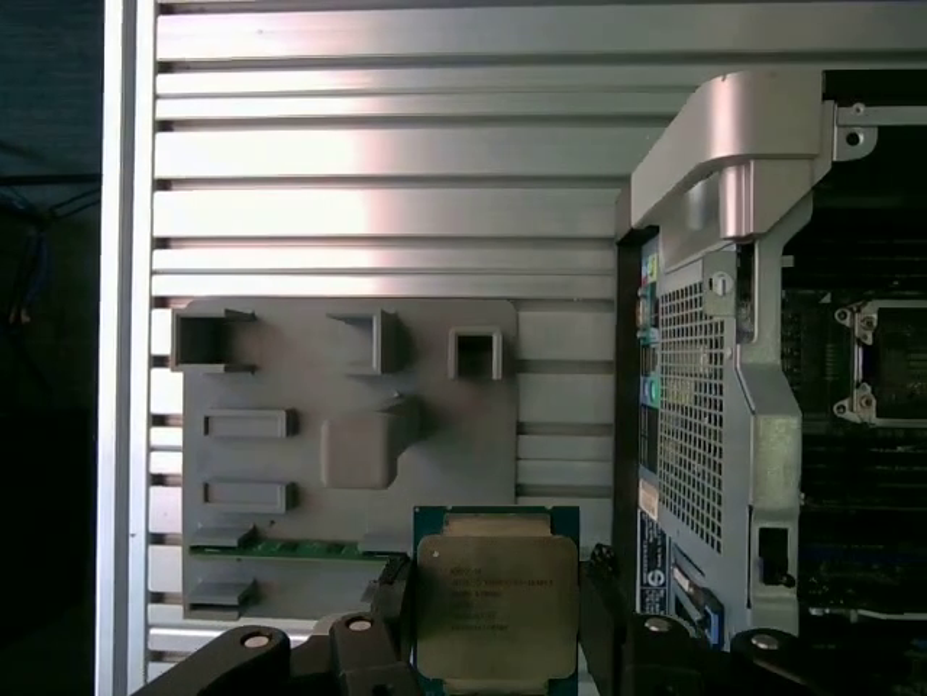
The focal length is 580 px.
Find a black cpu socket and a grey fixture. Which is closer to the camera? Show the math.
Black cpu socket: pixel (887, 364), depth ≈ 33.6 cm
Grey fixture: pixel (349, 421), depth ≈ 23.0 cm
Comparison: 23.0 < 33.6
Closer to the camera: grey fixture
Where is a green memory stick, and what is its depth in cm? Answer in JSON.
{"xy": [291, 545], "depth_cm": 36.0}
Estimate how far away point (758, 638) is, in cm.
10.7
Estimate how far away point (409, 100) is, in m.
0.374
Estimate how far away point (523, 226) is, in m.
0.370
